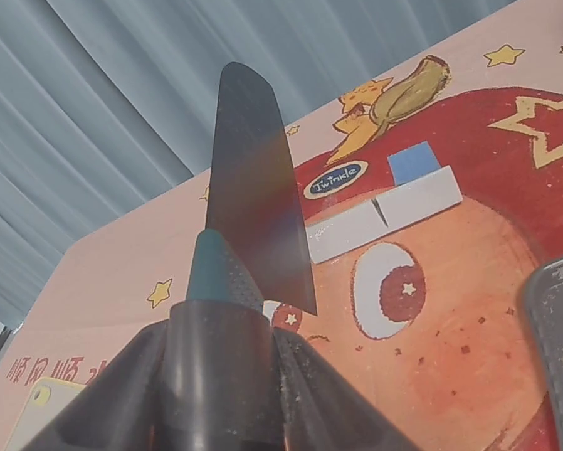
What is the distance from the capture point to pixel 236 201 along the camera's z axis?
0.119m

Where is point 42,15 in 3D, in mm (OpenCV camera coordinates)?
(-713, -618, 684)

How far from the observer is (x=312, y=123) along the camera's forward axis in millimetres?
409

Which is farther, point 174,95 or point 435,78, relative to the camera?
point 174,95

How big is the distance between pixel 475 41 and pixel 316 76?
23.86 inches

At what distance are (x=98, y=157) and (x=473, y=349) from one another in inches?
48.67

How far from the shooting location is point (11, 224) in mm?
1432

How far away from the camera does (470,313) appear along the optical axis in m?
0.171

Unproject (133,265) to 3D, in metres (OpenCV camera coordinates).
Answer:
(-0.200, 0.060, 0.422)

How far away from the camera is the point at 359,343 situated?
198 millimetres

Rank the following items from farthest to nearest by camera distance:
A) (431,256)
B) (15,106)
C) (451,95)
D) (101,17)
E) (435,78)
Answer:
(15,106) > (101,17) > (435,78) > (451,95) > (431,256)

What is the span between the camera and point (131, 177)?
3.713ft

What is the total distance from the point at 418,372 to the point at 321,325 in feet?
0.232

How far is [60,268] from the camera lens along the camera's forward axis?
0.596 meters

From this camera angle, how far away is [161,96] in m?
0.900

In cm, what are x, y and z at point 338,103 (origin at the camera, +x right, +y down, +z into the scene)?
(7.7, -15.5, 40.5)

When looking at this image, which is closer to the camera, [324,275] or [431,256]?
[431,256]

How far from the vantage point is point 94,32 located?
28.88 inches

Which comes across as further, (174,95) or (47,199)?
(47,199)

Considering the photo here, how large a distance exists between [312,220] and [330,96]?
0.726 metres

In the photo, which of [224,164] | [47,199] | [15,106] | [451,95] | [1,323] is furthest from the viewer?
[1,323]

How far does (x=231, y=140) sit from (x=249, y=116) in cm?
2.4

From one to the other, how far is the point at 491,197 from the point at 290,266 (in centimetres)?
16.3
